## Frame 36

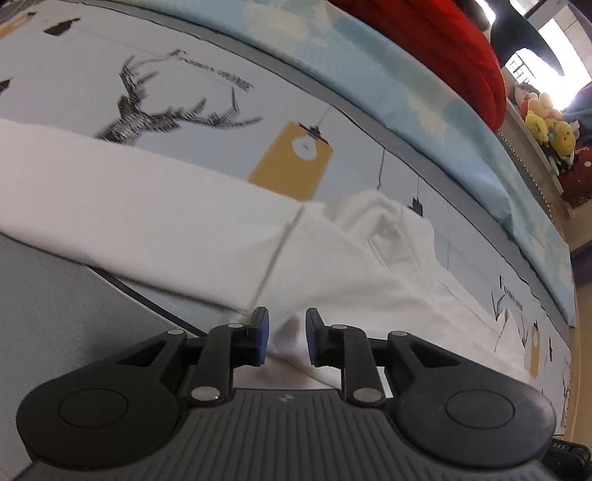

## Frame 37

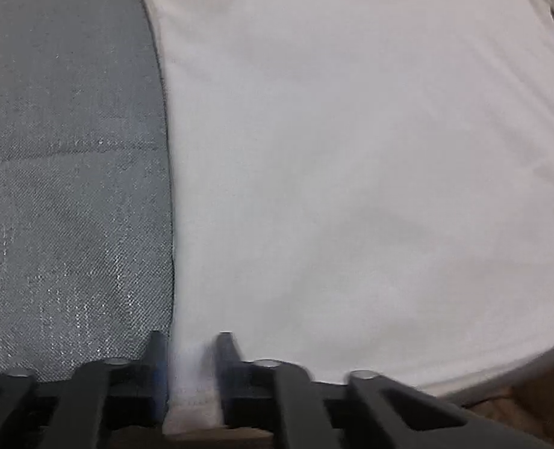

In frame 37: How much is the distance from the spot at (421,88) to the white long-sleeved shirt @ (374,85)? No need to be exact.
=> Roughly 35 millimetres.
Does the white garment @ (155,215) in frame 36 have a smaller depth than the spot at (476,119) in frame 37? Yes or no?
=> Yes.
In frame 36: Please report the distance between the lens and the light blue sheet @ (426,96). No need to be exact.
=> Roughly 461 millimetres.
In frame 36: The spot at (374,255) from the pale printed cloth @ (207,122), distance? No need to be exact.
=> Roughly 203 millimetres.
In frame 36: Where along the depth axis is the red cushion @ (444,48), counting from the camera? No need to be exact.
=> Roughly 387 millimetres.
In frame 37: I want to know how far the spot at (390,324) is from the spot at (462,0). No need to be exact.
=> Roughly 287 millimetres.
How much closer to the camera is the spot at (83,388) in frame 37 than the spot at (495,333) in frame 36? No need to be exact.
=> 246 millimetres.
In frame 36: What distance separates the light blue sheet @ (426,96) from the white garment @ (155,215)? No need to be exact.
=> Roughly 553 millimetres.
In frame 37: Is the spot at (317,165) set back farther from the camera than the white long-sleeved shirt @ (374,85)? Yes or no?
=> No.
